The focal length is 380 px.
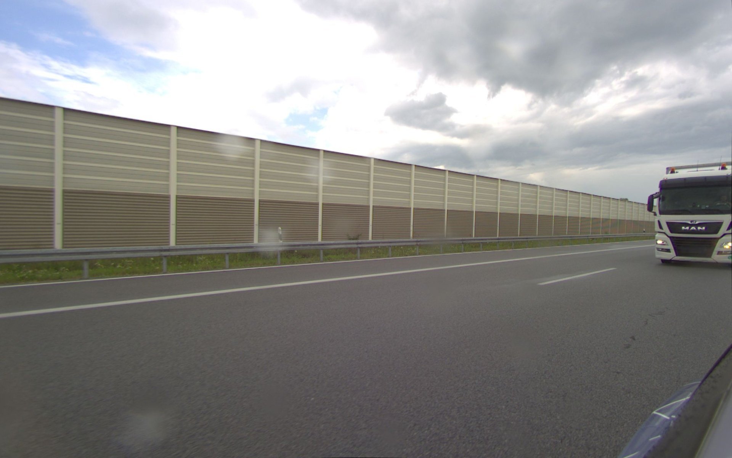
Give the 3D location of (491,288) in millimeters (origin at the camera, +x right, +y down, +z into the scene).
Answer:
(3018, 1427, 8746)

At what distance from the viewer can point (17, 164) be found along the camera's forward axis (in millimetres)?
13797

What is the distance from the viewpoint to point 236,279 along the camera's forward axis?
32.6 ft

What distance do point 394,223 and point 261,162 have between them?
404 inches

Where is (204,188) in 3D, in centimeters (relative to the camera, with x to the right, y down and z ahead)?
(-746, -167, 1808)

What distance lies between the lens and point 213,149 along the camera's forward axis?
60.0 feet

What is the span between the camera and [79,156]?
14949mm

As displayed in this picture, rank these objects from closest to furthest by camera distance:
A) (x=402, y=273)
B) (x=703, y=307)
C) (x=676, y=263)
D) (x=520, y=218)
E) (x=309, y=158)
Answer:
1. (x=703, y=307)
2. (x=402, y=273)
3. (x=676, y=263)
4. (x=309, y=158)
5. (x=520, y=218)

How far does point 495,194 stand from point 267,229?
22919 millimetres

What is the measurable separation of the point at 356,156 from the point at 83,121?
1401cm

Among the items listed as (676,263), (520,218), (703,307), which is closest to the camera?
(703,307)

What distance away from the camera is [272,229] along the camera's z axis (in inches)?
794

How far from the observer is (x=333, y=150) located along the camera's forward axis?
22.8m

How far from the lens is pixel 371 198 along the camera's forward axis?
2474 centimetres

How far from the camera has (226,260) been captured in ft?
53.3

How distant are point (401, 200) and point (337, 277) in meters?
17.0

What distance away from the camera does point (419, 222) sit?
27.8m

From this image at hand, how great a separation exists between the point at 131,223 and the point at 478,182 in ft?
86.7

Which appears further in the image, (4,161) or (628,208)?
(628,208)

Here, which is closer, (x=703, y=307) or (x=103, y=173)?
(x=703, y=307)

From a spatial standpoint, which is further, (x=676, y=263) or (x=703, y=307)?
(x=676, y=263)

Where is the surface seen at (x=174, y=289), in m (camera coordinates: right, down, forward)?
(-4.10, 1.38, 8.32)

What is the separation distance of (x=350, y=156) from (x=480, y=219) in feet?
49.1
